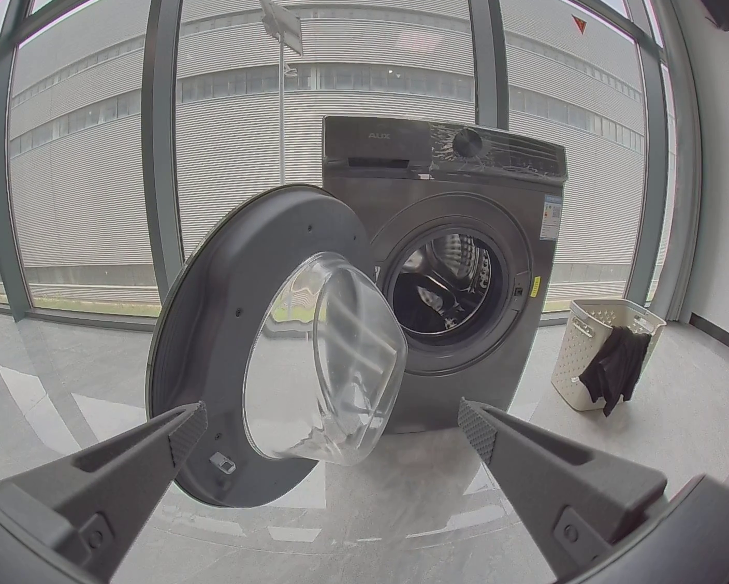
From where this photo was taken, how far away is the spot at pixel (x=225, y=56)? Answer in m. Digits only. 0.82
What's the depth of the spot at pixel (x=221, y=155) in this frame? Answer in m. Digits only. 0.99
Could you check which is nearer to the camera, the spot at pixel (x=427, y=114) or the spot at pixel (x=308, y=333)? spot at pixel (x=308, y=333)
Guess how far the spot at pixel (x=190, y=137) is from the lens. Answer in m. Digits only. 0.93
how far between the spot at pixel (x=427, y=114) and the spot at pixel (x=221, y=155)
Answer in m. Digits only. 0.93
how far away is the spot at pixel (x=258, y=110) from the camera in this shot
Answer in m. Digits only. 0.94
How much distance separates the camera from the spot at pixel (x=110, y=133)? Answer in m. Digits only. 0.81
